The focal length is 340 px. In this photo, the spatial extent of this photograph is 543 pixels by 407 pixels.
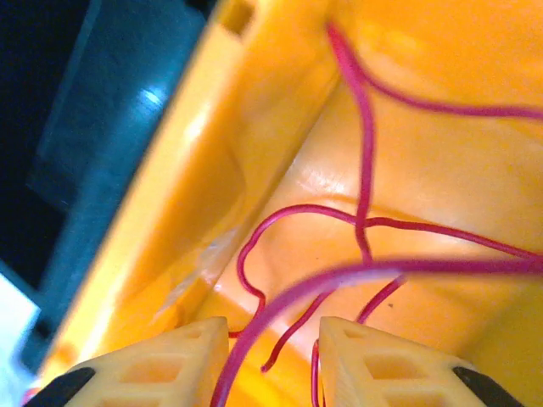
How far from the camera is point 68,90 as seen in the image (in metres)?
0.17

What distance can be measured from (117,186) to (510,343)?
12.7cm

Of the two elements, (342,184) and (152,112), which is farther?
(342,184)

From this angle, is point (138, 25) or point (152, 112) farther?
point (138, 25)

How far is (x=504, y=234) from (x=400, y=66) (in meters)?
0.07

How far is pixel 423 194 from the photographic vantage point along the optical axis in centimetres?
12.5

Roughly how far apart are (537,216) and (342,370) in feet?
0.32

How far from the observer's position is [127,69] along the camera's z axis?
0.16m

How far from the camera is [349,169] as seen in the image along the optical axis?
13.1cm

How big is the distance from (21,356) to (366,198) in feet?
0.40

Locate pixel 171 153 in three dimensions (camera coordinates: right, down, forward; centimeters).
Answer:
(-2.0, -1.1, 6.7)

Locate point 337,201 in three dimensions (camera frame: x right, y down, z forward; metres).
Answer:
(0.026, -0.002, 0.134)

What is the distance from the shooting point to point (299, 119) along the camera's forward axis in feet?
0.36

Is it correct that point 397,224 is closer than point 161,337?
No

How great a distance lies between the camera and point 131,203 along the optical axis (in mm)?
72

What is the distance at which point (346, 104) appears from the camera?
0.13 metres

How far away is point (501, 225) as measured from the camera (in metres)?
0.12
